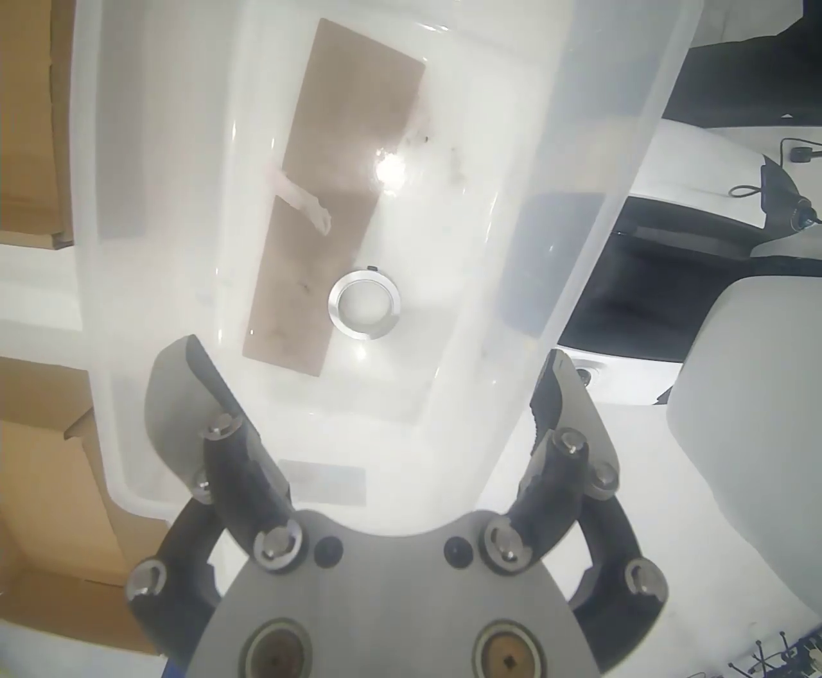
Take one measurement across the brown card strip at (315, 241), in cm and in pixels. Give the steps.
Real size ≈ 21.3 cm
Edges: (280, 365), (373, 40)
Size in the image = √((373 − 280)² + (365 − 40)²) = 338 px
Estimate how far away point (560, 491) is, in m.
0.070
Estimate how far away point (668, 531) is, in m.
1.238
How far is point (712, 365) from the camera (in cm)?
20.8
